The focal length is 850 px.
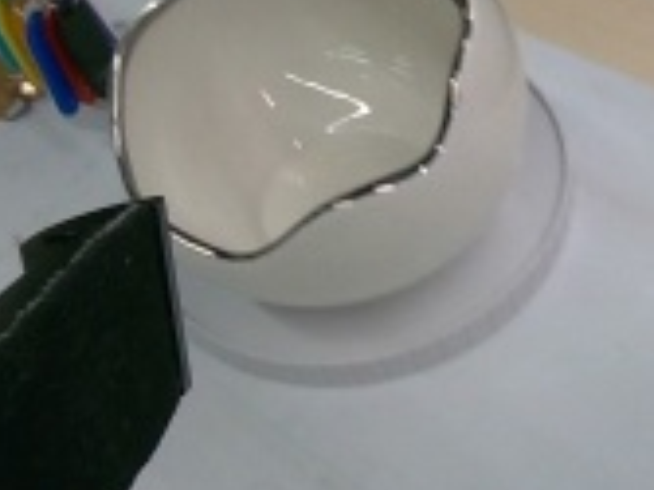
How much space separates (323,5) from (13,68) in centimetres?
18.2

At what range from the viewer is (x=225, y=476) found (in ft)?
0.964

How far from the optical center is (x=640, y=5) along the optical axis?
40.5 centimetres

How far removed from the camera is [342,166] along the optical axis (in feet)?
1.107

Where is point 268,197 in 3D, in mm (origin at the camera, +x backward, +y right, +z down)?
(-337, -21, -18)

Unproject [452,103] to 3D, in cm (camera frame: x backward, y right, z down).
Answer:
(-23.1, 3.5, -3.9)

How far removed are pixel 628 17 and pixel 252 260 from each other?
0.254m

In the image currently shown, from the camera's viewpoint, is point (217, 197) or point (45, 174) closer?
point (217, 197)

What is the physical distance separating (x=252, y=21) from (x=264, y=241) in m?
0.081

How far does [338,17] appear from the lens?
12.29 inches

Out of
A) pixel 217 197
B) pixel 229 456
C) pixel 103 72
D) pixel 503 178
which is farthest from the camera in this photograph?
pixel 103 72

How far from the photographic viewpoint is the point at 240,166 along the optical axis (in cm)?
33.2

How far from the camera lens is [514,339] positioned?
29.6cm

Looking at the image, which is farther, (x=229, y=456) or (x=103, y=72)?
(x=103, y=72)

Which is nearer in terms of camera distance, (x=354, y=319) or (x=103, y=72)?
(x=354, y=319)

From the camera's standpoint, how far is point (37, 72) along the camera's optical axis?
15.00 inches

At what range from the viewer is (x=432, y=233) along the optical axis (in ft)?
0.832

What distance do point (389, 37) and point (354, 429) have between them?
0.451 ft

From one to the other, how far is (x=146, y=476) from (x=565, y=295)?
0.154 metres

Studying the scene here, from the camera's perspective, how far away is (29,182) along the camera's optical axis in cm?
39.8

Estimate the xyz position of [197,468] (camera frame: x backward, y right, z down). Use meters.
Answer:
(-0.298, -0.040, 0.073)

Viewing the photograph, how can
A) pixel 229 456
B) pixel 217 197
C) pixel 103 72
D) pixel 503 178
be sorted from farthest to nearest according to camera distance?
pixel 103 72
pixel 217 197
pixel 229 456
pixel 503 178

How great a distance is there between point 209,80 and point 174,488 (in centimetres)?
14.0
